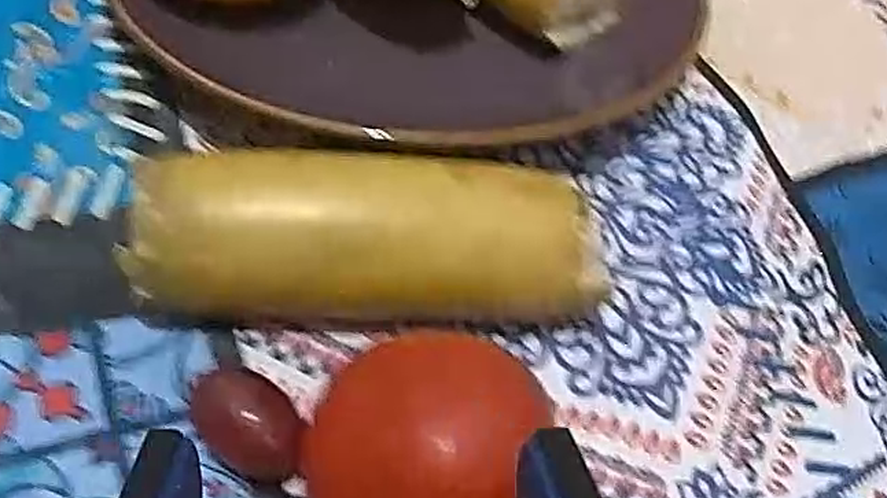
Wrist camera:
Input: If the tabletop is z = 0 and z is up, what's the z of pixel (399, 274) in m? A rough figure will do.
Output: 0.02 metres
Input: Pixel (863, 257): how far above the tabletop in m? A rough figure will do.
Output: 0.00 metres
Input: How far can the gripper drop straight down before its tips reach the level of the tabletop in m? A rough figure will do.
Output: 0.05 metres
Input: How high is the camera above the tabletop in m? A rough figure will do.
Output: 0.18 metres
